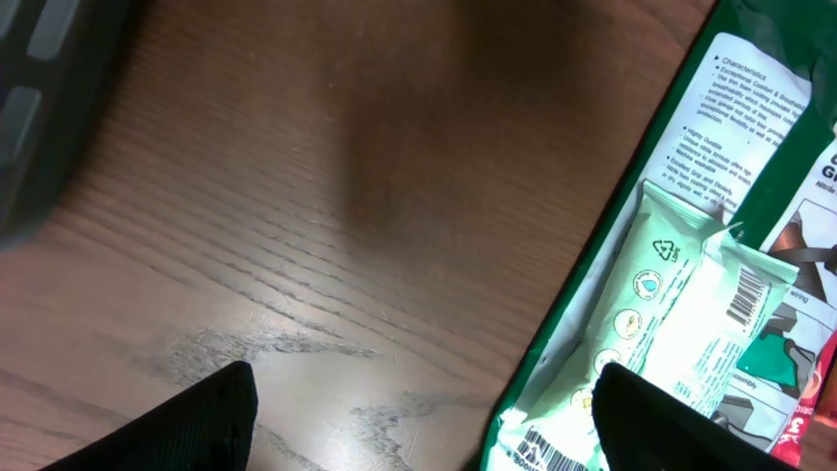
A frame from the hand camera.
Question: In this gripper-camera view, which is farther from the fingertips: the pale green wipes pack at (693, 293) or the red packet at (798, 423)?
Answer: The red packet.

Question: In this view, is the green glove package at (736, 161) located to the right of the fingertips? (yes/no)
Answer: Yes.

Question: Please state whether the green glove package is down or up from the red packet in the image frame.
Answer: Up.

